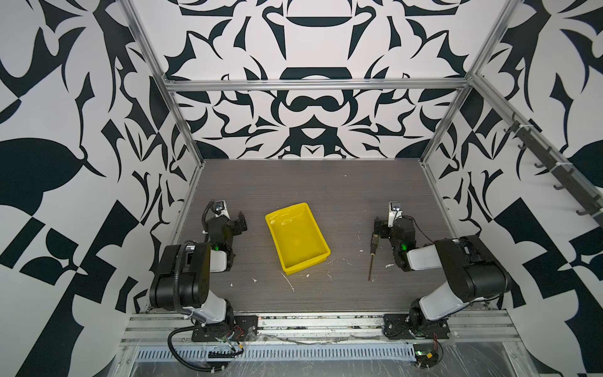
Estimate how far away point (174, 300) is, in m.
0.431
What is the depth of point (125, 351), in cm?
72.2
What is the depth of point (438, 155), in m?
1.178
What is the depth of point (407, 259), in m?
0.703
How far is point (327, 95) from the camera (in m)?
1.013
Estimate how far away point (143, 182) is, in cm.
85.0
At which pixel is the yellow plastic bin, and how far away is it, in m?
(299, 242), 0.955 m
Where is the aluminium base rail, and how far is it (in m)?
(135, 328), 0.767 m
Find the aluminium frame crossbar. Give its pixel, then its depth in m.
(165, 84), 0.935 m
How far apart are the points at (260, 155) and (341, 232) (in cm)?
58.8
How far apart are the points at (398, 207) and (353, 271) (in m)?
0.287
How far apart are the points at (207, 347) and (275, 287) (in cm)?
26.4
